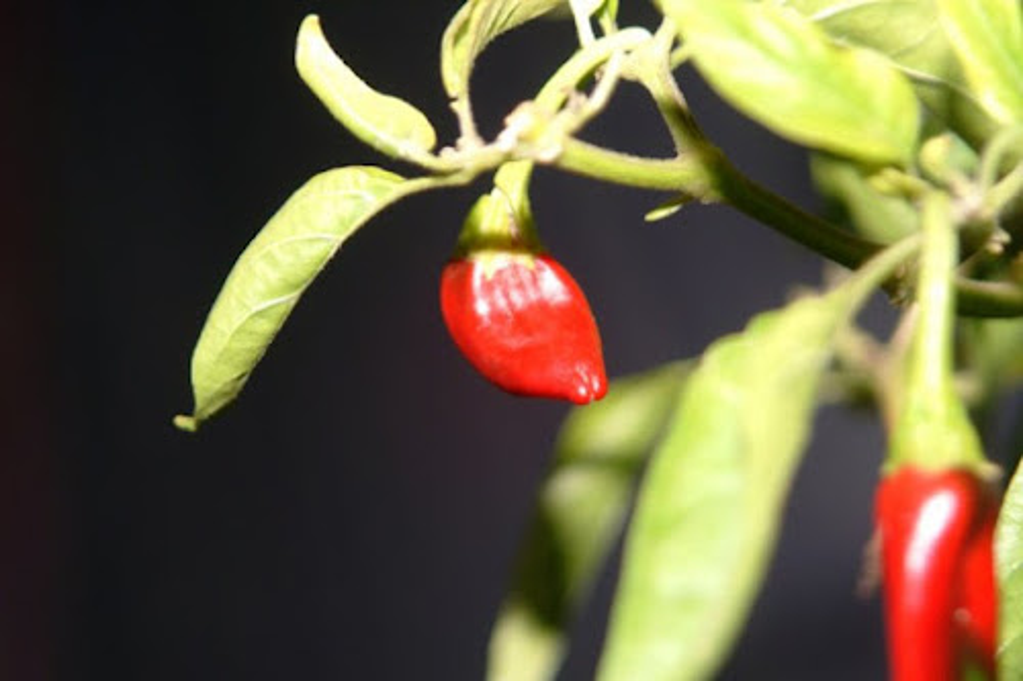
camera range to the point at x=381, y=109:
9.5 inches
camera range to the red chili pepper located at x=524, y=324:
10.4 inches
camera range to the pepper stem located at x=933, y=360:
7.8 inches
camera range to the ripe red pepper located at x=938, y=571:
7.9 inches
